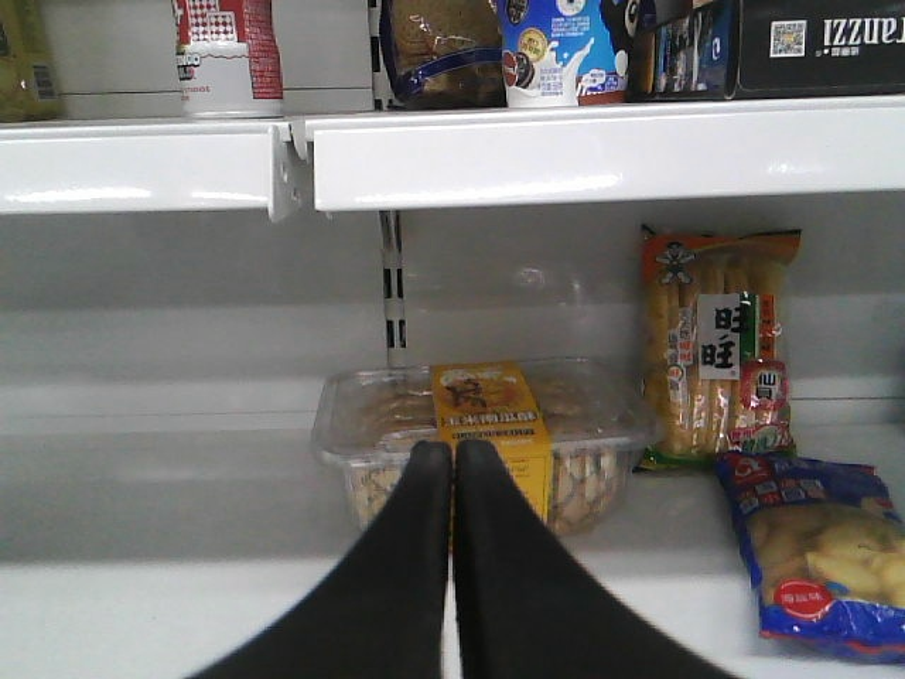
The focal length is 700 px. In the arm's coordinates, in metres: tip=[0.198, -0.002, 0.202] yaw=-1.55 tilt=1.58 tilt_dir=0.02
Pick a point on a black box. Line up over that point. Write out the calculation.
Black box: at (737, 48)
Going straight down, the gripper lands: below the image
Error right in the image ≈ 0.111 m
Error up in the image ≈ 0.182 m
Image right, in the arm's axes = (cos(yaw), sin(yaw)) = (cos(-1.55), sin(-1.55)) = (0.021, -1.000)
Image up, in the arm's axes = (-sin(yaw), cos(yaw)) = (1.000, 0.021)
Move = error right · image right + error up · image up = 0.111 · (0.021, -1.000) + 0.182 · (1.000, 0.021) = (0.184, -0.107) m
New position = tip + move = (0.198, -0.002) + (0.184, -0.107) = (0.382, -0.109) m
Length of the move = √(0.184² + (-0.107)²) = 0.213 m
Lined up already (within 0.02 m)? 0.213 ≥ 0.02, so no
